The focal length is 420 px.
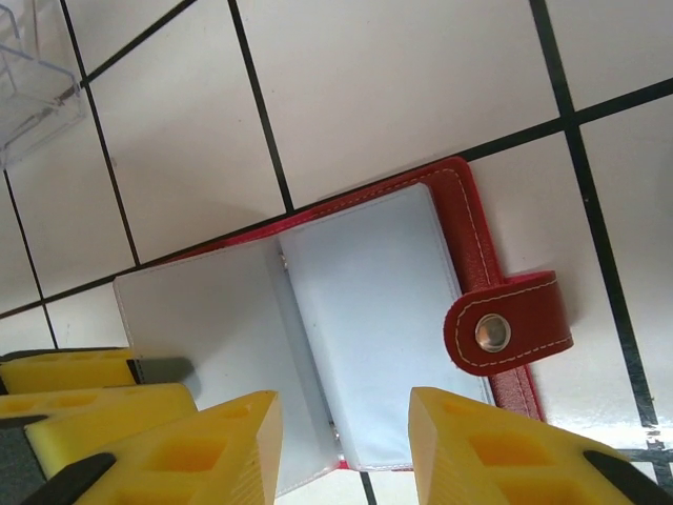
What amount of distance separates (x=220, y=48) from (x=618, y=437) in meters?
0.198

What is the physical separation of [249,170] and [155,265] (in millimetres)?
77

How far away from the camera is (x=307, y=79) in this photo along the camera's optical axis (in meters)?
0.153

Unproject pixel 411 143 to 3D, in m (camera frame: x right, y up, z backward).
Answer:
(0.025, 0.038, -0.139)

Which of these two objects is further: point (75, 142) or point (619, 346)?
point (75, 142)

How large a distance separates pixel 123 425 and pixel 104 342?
6.15 inches

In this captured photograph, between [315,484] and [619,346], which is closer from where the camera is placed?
[619,346]

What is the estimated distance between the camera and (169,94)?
0.186 metres

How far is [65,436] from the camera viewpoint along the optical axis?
0.302 feet

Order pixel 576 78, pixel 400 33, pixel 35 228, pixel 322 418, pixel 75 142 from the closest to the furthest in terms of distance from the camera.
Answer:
pixel 576 78
pixel 400 33
pixel 322 418
pixel 75 142
pixel 35 228

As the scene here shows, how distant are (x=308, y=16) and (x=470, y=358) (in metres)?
0.129

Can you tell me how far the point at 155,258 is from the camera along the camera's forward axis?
0.206 meters

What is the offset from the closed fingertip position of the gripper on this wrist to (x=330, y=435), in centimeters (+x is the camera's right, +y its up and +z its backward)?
(-0.4, -3.5, -6.9)

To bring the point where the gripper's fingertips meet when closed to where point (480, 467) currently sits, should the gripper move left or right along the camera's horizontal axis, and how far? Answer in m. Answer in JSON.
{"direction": "right", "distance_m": 0.019}

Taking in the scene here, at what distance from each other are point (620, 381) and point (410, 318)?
0.208 ft

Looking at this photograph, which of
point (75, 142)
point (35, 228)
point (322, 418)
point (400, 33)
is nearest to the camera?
point (400, 33)

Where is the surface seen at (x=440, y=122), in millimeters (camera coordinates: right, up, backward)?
(34, 43, -134)

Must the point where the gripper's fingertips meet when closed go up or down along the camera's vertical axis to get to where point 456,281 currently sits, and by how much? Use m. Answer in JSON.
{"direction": "up", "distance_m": 0.027}

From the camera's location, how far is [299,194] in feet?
0.532

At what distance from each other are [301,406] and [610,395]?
0.344 ft

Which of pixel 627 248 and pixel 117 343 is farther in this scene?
pixel 117 343

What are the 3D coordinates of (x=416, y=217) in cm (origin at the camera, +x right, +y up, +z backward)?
(2.6, 1.3, -13.3)

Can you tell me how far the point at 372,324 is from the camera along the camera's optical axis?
14.5 cm

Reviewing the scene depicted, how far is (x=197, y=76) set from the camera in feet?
0.582

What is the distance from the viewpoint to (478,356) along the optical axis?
0.377 ft

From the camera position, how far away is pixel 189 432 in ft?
0.232

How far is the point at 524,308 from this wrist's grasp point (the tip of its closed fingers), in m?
0.058
